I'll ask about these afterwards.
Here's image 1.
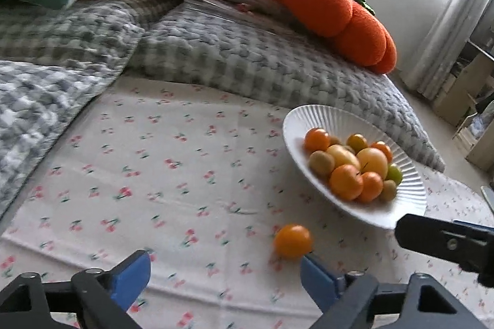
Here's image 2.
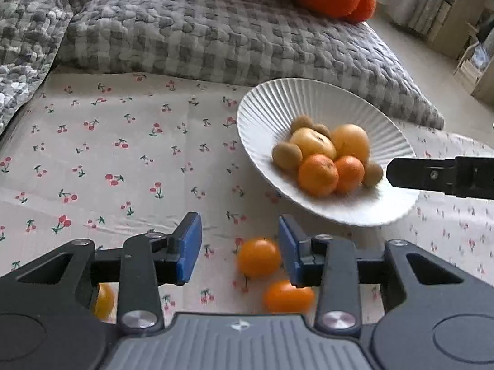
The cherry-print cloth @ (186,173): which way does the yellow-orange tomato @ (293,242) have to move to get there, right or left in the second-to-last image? left
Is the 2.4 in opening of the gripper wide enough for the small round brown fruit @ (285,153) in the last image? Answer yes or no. yes
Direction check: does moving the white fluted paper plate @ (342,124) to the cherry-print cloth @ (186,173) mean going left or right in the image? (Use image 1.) left
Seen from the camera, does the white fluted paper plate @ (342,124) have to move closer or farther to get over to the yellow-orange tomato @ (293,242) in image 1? closer
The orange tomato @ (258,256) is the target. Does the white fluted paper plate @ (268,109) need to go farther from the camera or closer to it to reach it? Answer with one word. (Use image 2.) closer
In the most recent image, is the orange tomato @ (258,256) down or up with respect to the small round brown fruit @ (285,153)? down
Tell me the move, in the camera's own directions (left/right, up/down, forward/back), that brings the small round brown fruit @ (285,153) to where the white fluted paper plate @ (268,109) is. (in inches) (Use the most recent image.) 0.4 in left, 1.9 in up and 2.5 in forward
